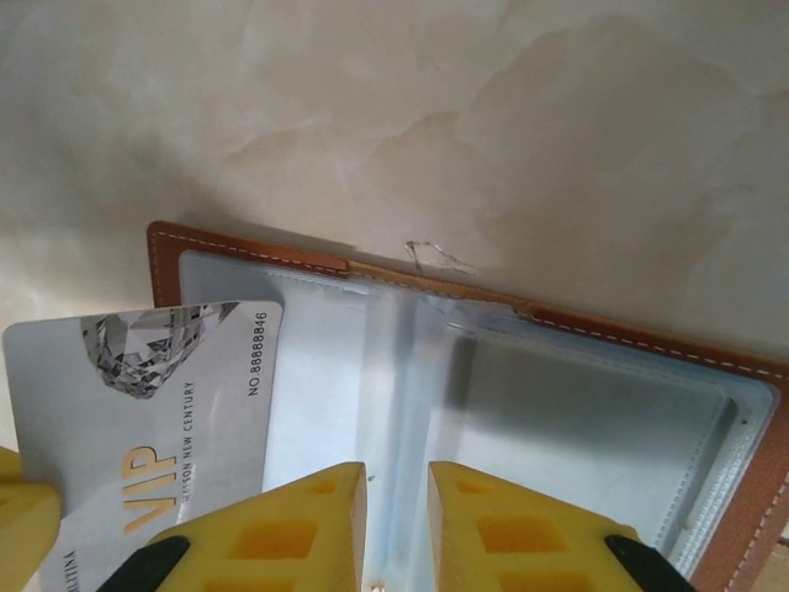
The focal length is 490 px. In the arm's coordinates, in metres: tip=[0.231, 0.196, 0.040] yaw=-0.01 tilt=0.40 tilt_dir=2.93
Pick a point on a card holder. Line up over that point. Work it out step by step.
Card holder: pixel (401, 375)
Spot straight below the gripper: (445, 400)
Gap right in the picture ≈ -0.012 m
Gap up in the picture ≈ 0.005 m
Picture right, in the arm's axes = (cos(yaw), sin(yaw)) = (cos(-0.01), sin(-0.01)) = (1.000, -0.010)
Picture up, in the arm's axes = (-sin(yaw), cos(yaw)) = (0.010, 1.000)
Move = gap right × picture right + gap up × picture up = -0.012 × (1.000, -0.010) + 0.005 × (0.010, 1.000) = (-0.012, 0.005) m
Goal = tip + move = (0.231, 0.196) + (-0.012, 0.005) = (0.219, 0.201) m
Distance to move = √((-0.012)² + 0.005²) = 0.013 m
Already lined up (within 0.02 m)? 0.013 < 0.02, so yes
